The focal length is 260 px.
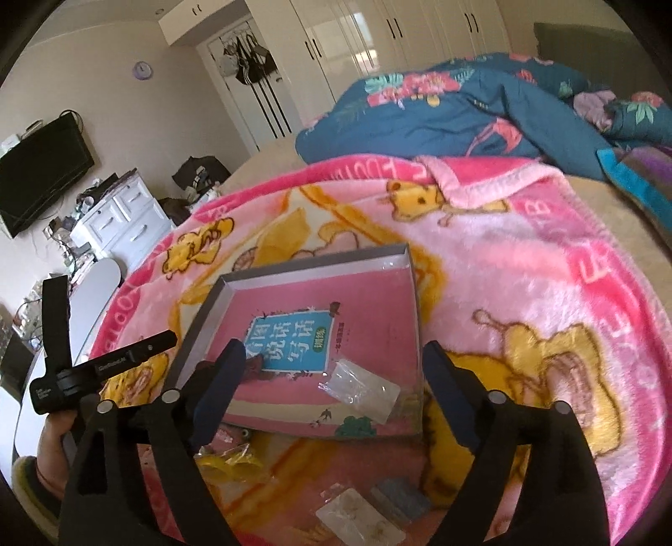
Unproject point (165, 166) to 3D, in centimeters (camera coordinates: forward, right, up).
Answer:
(177.8, -149.2, 96.8)

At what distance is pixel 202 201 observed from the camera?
1.624 meters

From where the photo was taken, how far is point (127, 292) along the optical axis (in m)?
0.501

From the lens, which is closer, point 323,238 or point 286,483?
point 286,483

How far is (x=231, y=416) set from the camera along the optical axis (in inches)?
9.75

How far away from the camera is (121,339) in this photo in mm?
432

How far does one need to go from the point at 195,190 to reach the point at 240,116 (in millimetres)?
1746

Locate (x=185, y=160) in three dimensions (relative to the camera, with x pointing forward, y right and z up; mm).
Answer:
(2023, -1441, 1128)

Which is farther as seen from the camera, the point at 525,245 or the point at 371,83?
the point at 371,83

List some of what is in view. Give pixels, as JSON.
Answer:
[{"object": "clear packet", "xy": [360, 388]}]

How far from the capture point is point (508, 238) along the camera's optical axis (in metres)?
0.276

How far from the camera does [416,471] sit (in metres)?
0.160

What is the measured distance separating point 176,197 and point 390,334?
2.345 metres

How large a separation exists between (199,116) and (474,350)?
315.7 centimetres

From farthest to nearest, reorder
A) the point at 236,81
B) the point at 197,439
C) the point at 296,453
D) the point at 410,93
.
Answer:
the point at 236,81, the point at 410,93, the point at 296,453, the point at 197,439

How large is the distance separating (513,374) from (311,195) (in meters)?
0.497

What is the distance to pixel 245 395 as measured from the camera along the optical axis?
0.871 feet

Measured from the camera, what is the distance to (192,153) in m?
2.103
